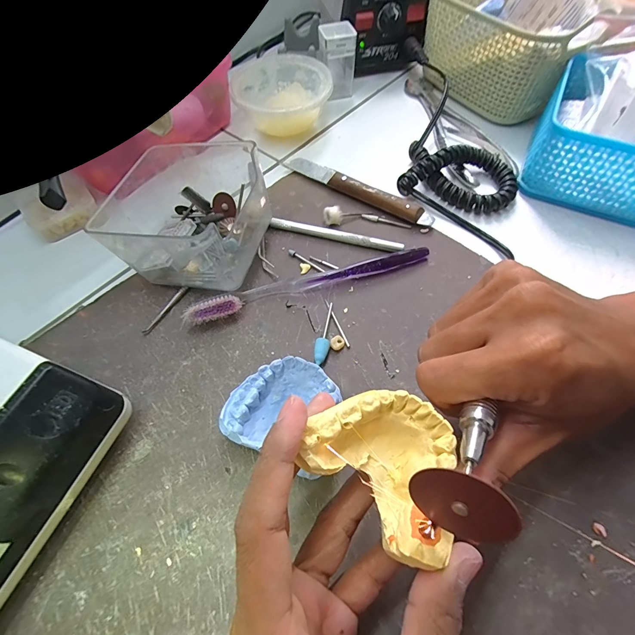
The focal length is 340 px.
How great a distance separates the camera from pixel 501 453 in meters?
0.14

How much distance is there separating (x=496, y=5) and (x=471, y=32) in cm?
7.2

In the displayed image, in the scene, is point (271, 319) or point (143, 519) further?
point (271, 319)

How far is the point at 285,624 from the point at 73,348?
224 millimetres

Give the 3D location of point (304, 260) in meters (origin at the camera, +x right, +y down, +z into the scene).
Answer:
(-0.011, -0.047, 0.277)

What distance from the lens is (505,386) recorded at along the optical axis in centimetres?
13.3

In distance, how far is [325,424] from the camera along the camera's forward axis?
136 mm

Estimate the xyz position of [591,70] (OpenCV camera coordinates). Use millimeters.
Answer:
(232, -209, 287)

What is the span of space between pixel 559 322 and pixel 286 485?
12.1 centimetres

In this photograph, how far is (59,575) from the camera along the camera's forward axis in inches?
6.98

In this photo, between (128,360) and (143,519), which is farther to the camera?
(128,360)

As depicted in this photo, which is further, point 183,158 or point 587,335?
point 183,158

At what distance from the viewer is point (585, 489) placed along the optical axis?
7.53 inches

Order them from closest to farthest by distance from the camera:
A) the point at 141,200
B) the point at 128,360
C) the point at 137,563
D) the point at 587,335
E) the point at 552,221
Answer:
the point at 587,335 < the point at 137,563 < the point at 128,360 < the point at 141,200 < the point at 552,221

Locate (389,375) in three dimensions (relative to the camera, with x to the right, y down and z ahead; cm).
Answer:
(4.9, 3.9, 22.8)

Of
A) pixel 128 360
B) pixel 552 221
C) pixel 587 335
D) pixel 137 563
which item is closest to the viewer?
pixel 587 335

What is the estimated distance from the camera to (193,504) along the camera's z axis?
193mm

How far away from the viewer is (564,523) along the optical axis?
18.4 cm

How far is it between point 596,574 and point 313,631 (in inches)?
5.90

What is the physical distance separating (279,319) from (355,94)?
31.6 centimetres

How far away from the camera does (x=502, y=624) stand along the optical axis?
0.16 m

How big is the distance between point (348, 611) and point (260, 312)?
17.8 centimetres

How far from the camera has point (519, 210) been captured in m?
0.30
